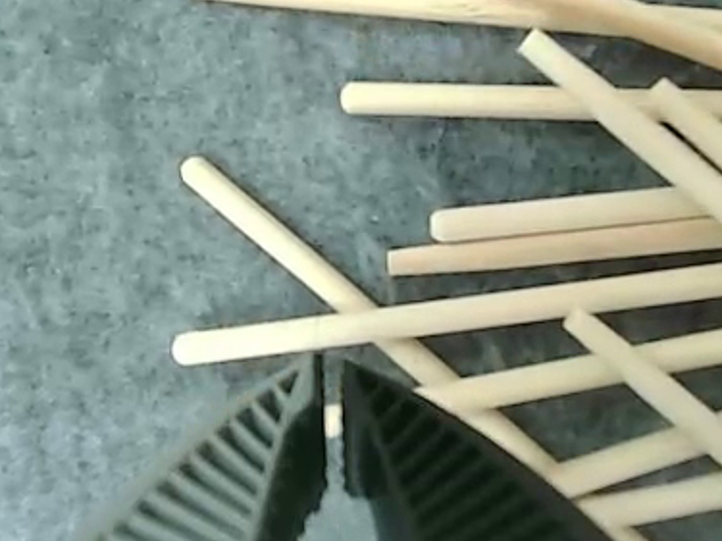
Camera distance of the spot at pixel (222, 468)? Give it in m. Roughly 0.105 meters
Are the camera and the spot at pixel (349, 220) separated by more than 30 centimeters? No
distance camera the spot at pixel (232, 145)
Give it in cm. Roughly 16.0 centimeters
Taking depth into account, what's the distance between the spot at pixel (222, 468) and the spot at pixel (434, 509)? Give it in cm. Roughly 2.6 centimeters
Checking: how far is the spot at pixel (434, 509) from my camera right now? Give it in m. Roughly 0.099 meters
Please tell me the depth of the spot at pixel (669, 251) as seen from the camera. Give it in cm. Roughly 14.8 centimeters
